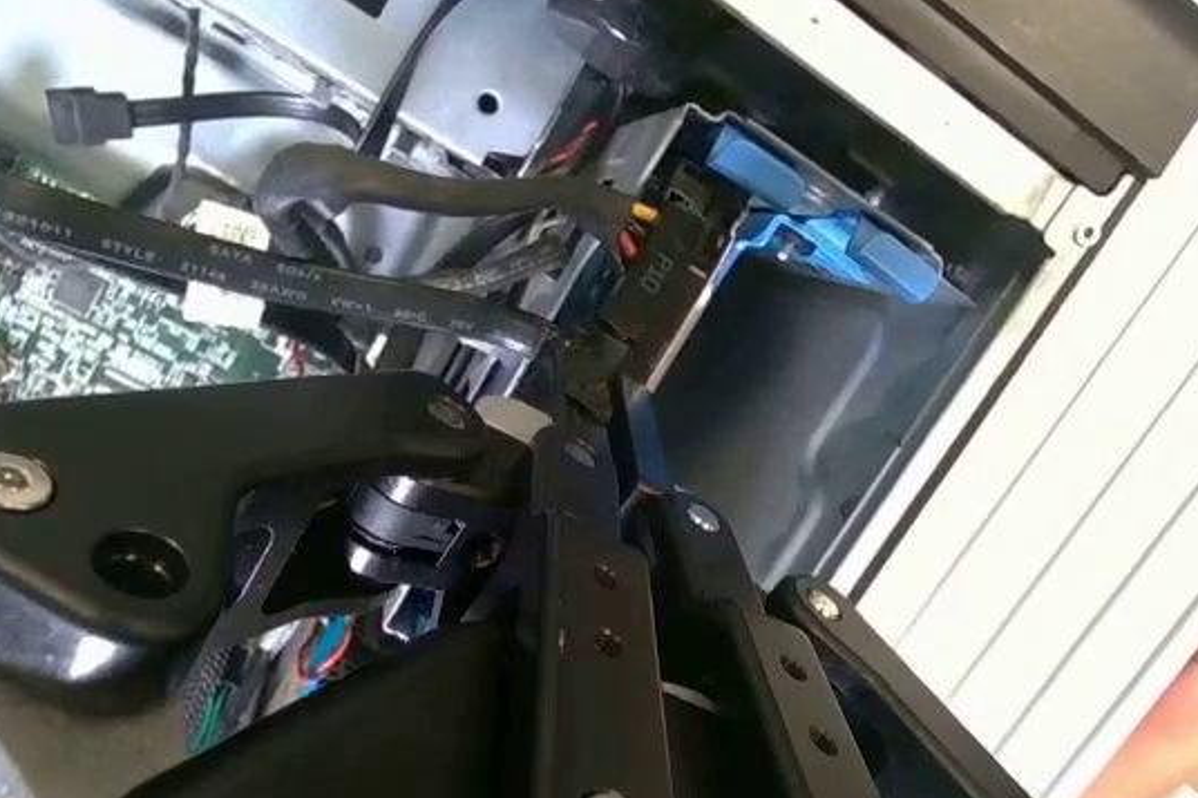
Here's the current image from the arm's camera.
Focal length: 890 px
Can I get the width of the small black connector at x=90, y=117? In millimetres, please. Tell me briefly.
Answer:
About 14 mm, judging by the image.
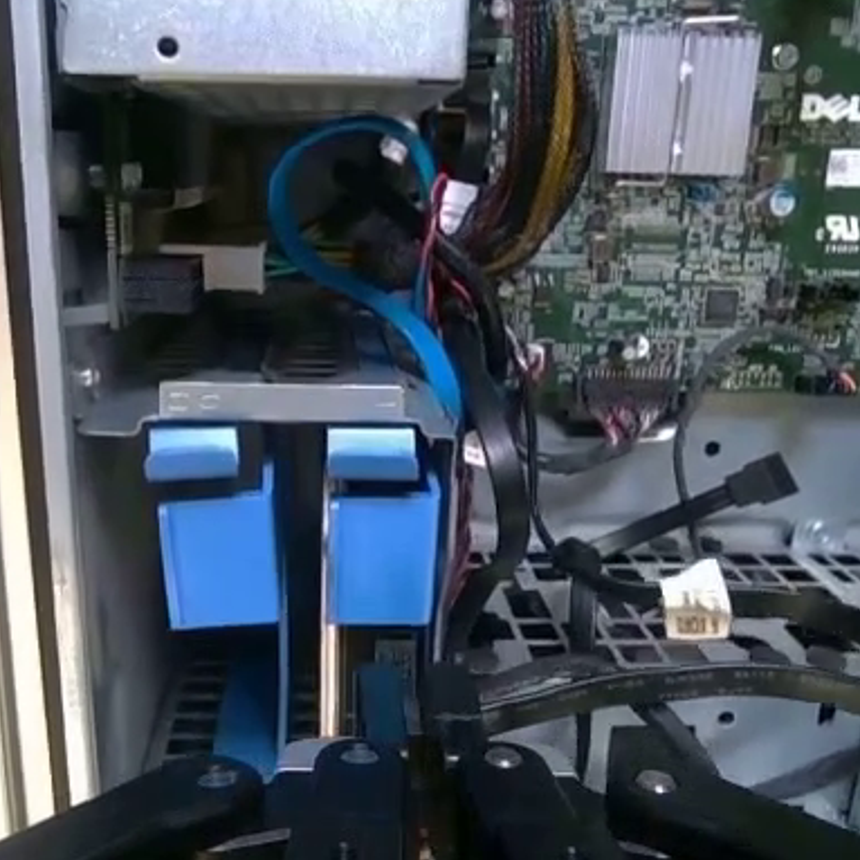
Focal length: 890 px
Can I get the width of the white tag at x=694, y=593? In millimetres, please. Tell me briefly.
Answer:
About 15 mm, judging by the image.
